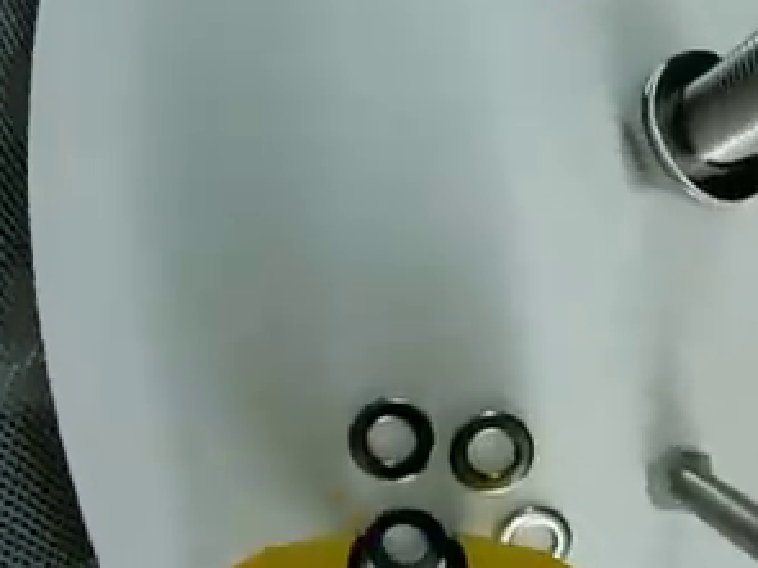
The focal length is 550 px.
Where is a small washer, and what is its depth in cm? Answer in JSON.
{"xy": [492, 422], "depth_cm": 12.0}
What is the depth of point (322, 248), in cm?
12.4
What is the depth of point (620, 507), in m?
0.120
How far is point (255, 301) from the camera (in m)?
0.125
